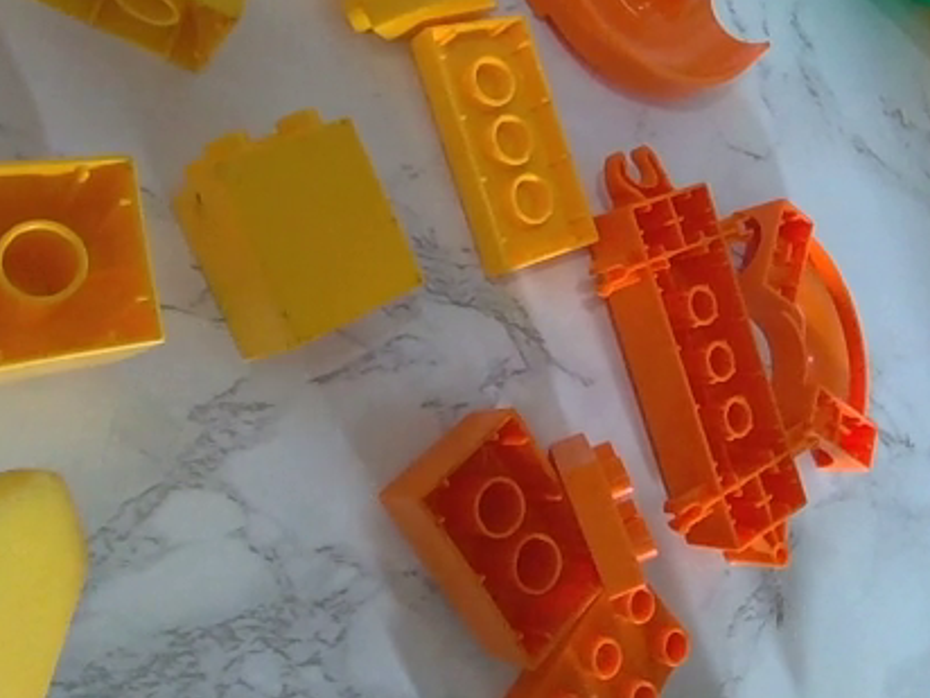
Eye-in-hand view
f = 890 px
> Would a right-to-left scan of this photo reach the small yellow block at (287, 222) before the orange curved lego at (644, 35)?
no
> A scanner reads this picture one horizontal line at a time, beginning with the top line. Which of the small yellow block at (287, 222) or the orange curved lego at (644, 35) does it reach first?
the orange curved lego
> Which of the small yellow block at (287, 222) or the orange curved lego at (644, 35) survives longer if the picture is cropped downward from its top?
the small yellow block
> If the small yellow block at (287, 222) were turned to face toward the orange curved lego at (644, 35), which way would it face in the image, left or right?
right
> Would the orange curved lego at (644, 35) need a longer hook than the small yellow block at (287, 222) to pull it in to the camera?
yes
